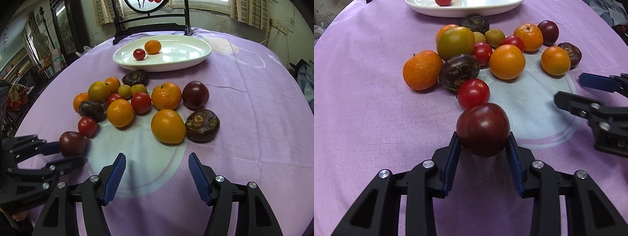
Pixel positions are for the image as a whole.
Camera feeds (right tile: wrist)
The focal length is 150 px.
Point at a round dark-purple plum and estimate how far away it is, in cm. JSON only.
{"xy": [483, 129], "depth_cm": 9.6}
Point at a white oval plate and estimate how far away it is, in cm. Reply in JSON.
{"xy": [509, 4], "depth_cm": 20.3}
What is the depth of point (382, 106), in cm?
13.7
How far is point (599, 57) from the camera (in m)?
0.218
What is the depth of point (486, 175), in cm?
11.5
